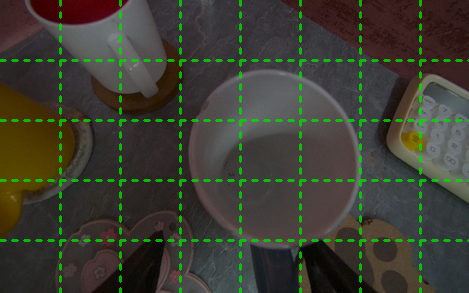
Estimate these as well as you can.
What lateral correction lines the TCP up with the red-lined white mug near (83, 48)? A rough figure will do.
Left: 12 centimeters.

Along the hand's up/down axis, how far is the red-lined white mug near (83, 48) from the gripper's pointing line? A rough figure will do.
Up: 9 centimeters.

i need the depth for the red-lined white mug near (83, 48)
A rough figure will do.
13 centimeters.

